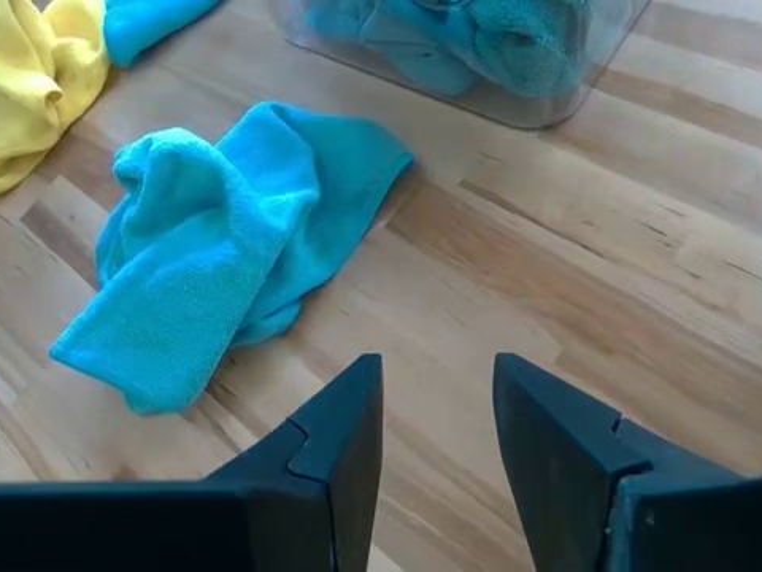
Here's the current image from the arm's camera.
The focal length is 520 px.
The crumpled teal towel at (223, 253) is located 18.3 cm from the end effector's fingertips.
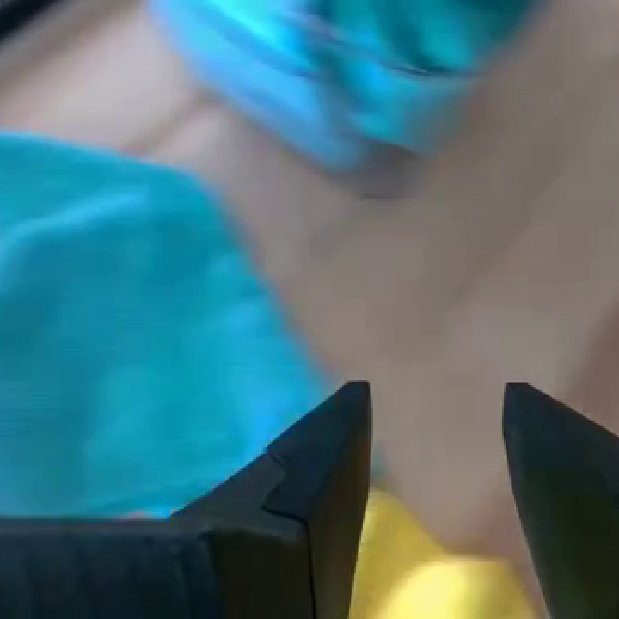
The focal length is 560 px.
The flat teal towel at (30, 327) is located 19.2 cm from the end effector's fingertips.
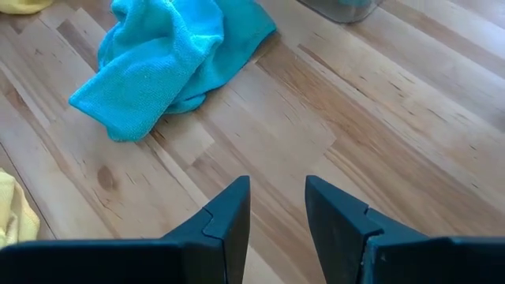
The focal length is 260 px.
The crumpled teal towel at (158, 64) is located 19.0 cm from the end effector's fingertips.
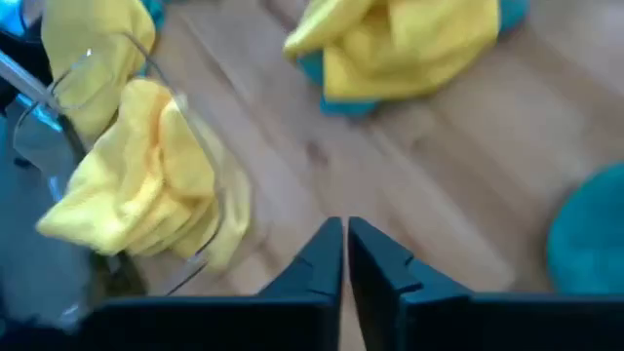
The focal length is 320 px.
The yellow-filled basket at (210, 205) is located 25.4 cm from the end effector's fingertips.
